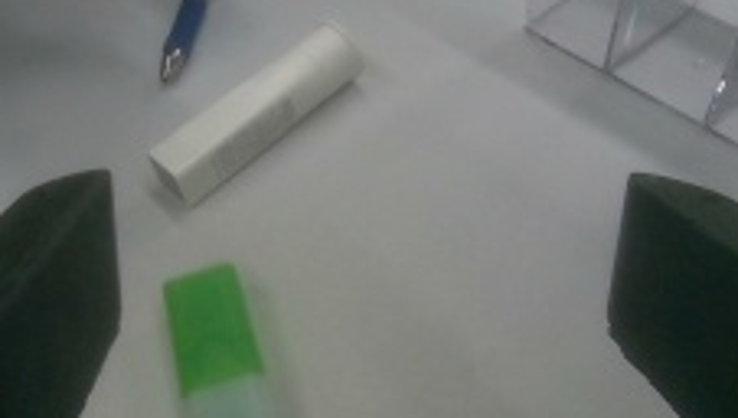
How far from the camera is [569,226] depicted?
240 mm

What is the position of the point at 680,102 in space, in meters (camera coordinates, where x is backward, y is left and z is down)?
(-0.261, -0.110, -0.038)

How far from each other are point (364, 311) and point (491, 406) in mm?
47

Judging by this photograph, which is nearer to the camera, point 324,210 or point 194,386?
point 194,386

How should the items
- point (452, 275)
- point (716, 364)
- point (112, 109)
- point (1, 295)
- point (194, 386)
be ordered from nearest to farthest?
point (1, 295)
point (716, 364)
point (194, 386)
point (452, 275)
point (112, 109)

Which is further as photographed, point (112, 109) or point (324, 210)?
point (112, 109)

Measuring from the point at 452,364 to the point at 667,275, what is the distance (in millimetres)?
126

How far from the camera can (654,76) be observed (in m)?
0.263

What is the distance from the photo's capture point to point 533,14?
29.3 centimetres

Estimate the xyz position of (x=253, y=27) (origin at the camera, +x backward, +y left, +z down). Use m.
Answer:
(-0.317, 0.053, -0.083)

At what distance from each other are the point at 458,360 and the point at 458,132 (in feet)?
0.303

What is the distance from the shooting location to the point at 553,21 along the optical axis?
0.286 metres

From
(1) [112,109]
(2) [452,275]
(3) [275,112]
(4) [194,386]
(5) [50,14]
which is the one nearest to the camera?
(4) [194,386]

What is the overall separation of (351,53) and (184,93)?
0.074 metres

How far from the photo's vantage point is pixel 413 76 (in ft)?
0.949

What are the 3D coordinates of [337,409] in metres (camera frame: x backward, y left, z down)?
(-0.205, 0.009, 0.057)

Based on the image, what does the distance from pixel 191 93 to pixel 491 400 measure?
17.3cm

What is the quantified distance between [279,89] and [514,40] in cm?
10.5

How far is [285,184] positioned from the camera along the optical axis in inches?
10.15

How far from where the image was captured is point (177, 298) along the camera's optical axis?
8.38 inches

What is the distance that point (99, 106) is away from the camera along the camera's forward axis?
290 millimetres

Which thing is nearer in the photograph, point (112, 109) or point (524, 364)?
point (524, 364)

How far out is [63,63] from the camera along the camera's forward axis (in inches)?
12.19
